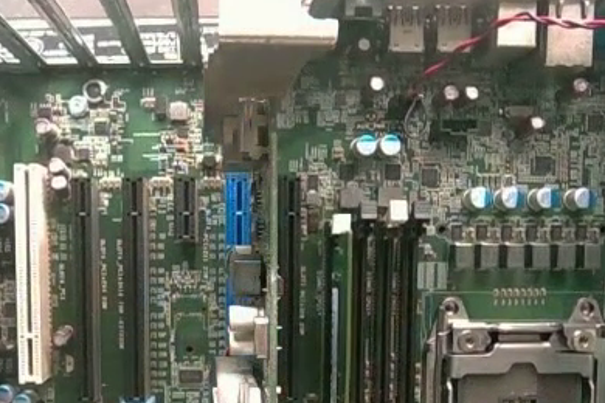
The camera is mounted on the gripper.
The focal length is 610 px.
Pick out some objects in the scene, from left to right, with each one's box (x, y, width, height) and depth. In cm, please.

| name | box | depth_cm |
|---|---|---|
| white PCI slot | [14, 164, 37, 220] | 23.6 |
| black RAM slot | [73, 178, 29, 225] | 24.2 |
| black RAM slot | [123, 178, 26, 220] | 24.8 |
| black RAM slot | [174, 177, 25, 66] | 24.0 |
| blue PCIe slot | [225, 172, 26, 136] | 24.0 |
| black RAM slot | [278, 177, 23, 223] | 23.9 |

